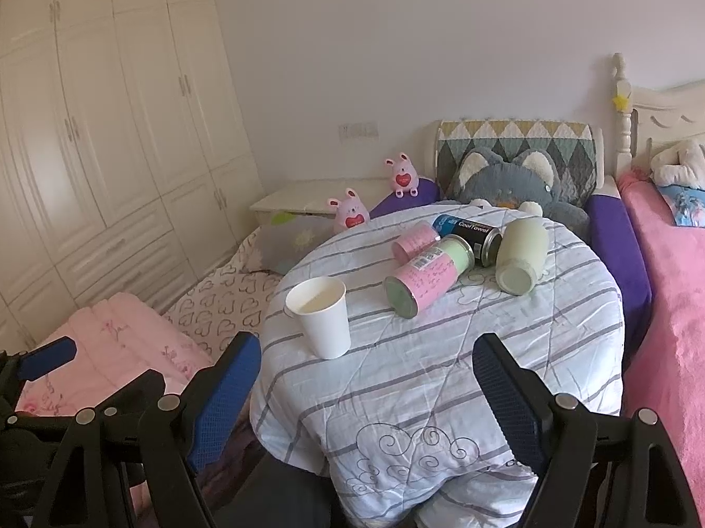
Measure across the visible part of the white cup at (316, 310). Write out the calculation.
Actual size ≈ 10.0 cm
Endpoints: (313, 278), (321, 357)
Size in the image = √((321 - 313)² + (357 - 278)²) = 79 px
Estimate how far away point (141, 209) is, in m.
1.552
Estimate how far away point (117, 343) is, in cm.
77.6
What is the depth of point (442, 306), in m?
0.438
